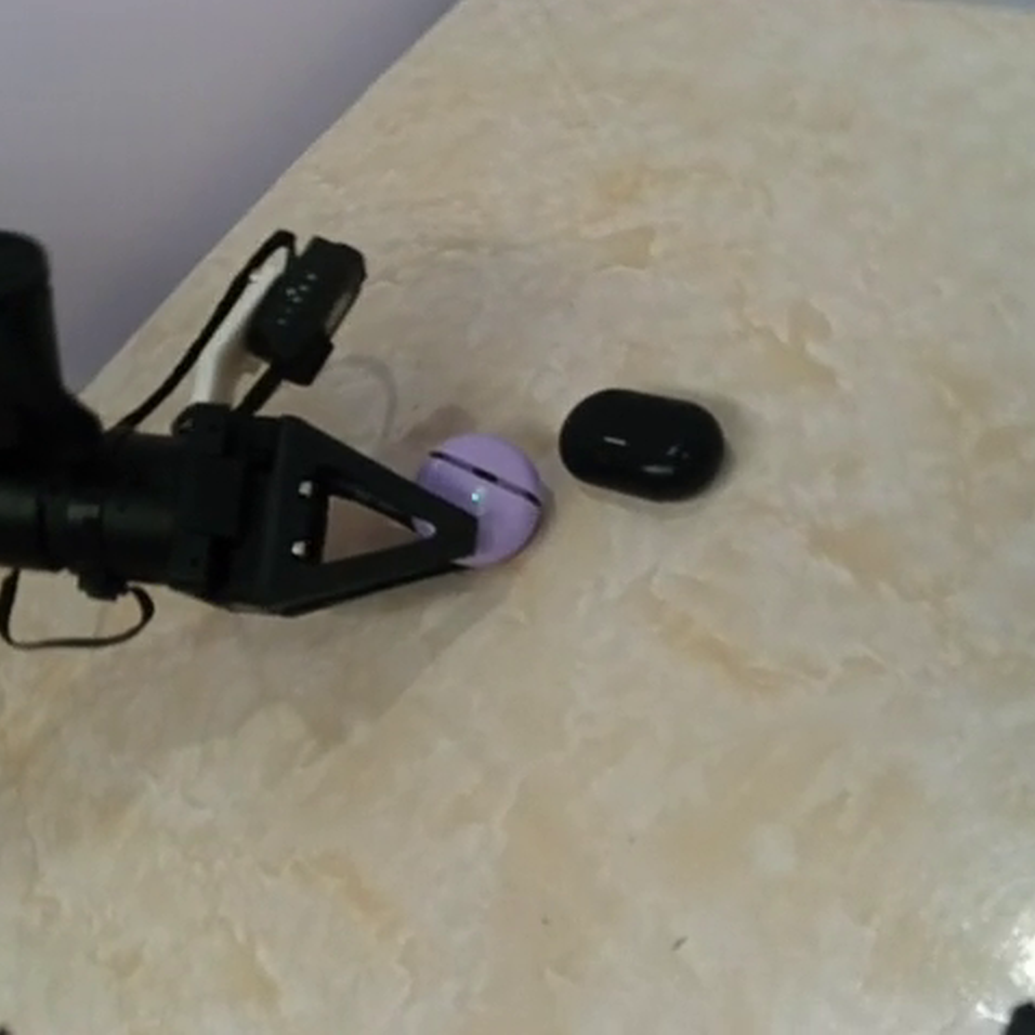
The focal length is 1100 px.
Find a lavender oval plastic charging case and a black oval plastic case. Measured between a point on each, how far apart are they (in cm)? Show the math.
Lavender oval plastic charging case: at (479, 473), depth: about 41.4 cm
Black oval plastic case: at (644, 444), depth: about 38.6 cm
Gap across the image: about 5.9 cm
Depth gap = 41.4 - 38.6 = 2.8 cm
Straight-line distance = sqrt(gap across the image^2 + depth gap^2) = sqrt(5.9^2 + 2.8^2) = 6.5 cm
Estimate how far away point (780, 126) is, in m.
0.487
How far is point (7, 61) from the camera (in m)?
0.645
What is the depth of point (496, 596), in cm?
41.6
